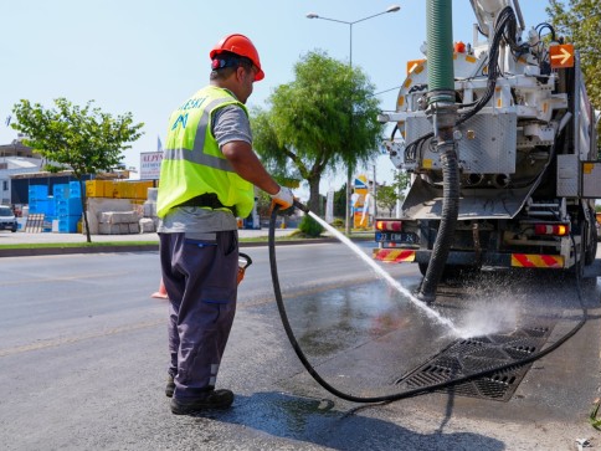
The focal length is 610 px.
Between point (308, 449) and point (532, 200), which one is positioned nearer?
point (308, 449)

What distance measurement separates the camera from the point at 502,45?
7.73 meters

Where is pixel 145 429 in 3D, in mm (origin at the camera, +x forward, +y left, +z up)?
(3048, 770, -1016)

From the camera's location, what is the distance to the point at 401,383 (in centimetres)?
391

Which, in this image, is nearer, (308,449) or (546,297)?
(308,449)

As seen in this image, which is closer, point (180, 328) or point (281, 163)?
point (180, 328)

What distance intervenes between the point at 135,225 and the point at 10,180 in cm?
4474

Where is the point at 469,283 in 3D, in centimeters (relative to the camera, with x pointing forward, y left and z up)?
(897, -254, -87)

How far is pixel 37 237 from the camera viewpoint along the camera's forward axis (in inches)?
978

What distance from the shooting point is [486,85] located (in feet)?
24.1

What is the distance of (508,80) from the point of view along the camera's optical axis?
731cm

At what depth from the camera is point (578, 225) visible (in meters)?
8.46

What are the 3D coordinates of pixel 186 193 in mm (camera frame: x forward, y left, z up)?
(3225, 600, 171)

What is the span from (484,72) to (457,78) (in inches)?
14.4

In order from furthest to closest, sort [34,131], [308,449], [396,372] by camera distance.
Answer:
[34,131] > [396,372] > [308,449]

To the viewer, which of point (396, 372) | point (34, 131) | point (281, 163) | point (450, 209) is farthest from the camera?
point (281, 163)

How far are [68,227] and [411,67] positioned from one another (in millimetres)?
26702

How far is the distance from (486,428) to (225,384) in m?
1.62

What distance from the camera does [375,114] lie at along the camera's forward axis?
28.4 m

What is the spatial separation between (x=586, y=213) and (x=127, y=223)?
79.0 feet

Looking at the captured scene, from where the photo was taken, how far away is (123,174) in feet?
172

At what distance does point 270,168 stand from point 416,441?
25924mm

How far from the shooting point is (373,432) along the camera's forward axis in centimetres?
303
